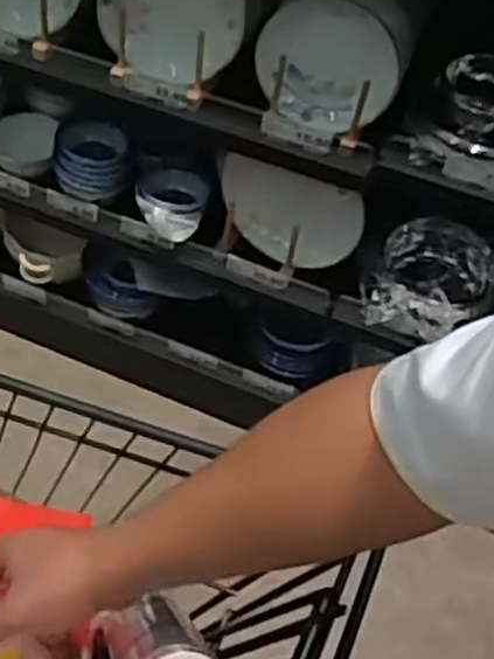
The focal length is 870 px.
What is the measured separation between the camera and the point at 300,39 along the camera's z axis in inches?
41.22

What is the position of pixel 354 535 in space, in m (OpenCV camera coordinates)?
(0.056, 0.108, 0.471)

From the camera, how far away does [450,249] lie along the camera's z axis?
4.427ft

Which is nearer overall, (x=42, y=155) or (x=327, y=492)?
(x=327, y=492)

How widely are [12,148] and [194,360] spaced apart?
488mm

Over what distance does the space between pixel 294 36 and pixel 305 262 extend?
1.210 ft

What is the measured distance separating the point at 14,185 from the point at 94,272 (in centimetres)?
20.1

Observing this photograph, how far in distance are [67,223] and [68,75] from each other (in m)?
0.312

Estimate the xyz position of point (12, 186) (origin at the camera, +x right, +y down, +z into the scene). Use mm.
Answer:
(-386, -235, 1389)

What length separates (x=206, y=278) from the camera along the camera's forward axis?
4.589ft

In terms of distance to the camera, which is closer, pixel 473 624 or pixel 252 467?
pixel 252 467

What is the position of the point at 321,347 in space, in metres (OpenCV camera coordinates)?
(0.117, 0.027, 1.390)

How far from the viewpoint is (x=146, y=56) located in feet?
3.704

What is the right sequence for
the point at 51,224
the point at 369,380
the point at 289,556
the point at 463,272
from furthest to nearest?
1. the point at 51,224
2. the point at 463,272
3. the point at 289,556
4. the point at 369,380

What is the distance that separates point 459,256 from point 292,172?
31.7cm

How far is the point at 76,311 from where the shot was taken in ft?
5.162

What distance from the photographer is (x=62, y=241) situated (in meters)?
1.443

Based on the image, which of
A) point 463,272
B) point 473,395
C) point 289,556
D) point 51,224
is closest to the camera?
point 473,395

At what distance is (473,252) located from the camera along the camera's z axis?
124.8 cm

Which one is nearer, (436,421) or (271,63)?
(436,421)

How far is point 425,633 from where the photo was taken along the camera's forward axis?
1394 mm

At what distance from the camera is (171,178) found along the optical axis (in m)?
1.343

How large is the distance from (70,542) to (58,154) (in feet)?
2.851
